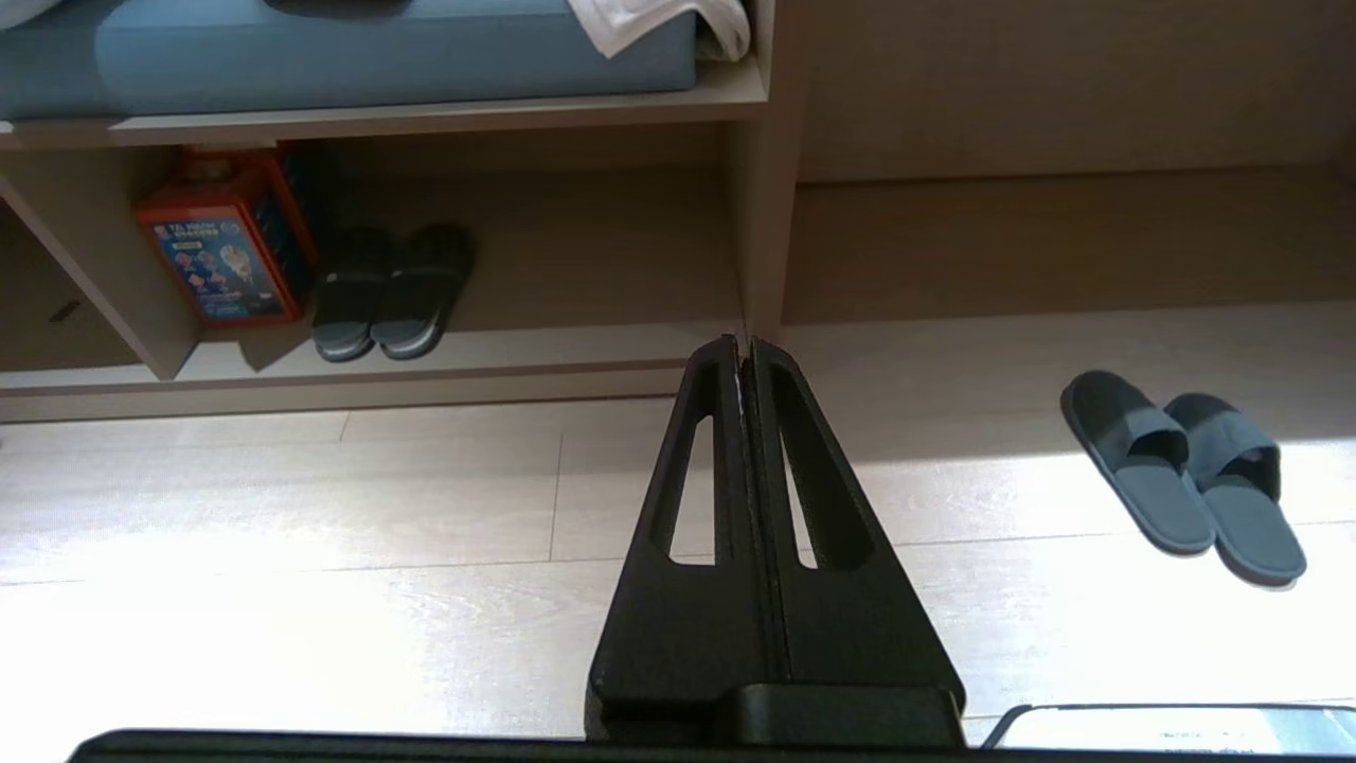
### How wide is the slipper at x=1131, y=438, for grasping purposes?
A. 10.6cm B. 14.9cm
A

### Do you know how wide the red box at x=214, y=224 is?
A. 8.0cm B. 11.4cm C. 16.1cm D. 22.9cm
C

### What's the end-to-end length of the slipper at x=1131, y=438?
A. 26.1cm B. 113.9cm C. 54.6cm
A

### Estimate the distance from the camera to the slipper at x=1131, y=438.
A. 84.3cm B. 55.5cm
A

